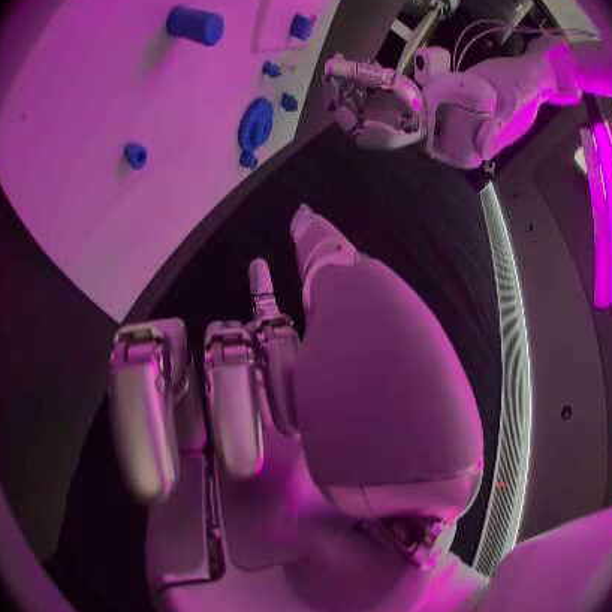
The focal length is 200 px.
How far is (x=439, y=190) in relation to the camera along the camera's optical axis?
1255mm

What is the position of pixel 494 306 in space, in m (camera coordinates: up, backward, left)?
(-0.007, -1.151, -1.484)

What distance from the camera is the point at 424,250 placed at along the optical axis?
995 mm

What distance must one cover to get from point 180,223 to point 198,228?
0.172 feet

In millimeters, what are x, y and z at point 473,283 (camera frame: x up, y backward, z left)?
(123, -1104, -1176)

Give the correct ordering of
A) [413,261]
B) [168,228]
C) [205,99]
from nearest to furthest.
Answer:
[205,99]
[168,228]
[413,261]

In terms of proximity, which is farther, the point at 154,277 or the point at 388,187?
the point at 388,187

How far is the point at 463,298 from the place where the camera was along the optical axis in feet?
3.344

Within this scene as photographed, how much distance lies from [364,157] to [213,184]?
1088mm

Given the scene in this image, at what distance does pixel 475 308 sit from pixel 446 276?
0.327 meters

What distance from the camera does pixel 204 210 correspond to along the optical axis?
23.9cm

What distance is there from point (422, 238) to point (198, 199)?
1160 mm

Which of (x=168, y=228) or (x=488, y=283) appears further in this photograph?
(x=488, y=283)

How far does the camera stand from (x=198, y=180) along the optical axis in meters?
0.194

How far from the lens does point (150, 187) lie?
0.135 m

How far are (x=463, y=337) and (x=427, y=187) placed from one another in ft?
2.892

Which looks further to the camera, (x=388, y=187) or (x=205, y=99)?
(x=388, y=187)

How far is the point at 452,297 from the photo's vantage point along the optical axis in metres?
0.987

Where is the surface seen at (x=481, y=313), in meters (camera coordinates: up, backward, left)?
(-0.047, -1.055, -1.200)

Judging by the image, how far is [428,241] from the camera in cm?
103.0

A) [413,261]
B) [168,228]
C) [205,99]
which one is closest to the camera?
[205,99]

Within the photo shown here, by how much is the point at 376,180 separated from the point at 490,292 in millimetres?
1172

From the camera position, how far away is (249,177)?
31.1 centimetres
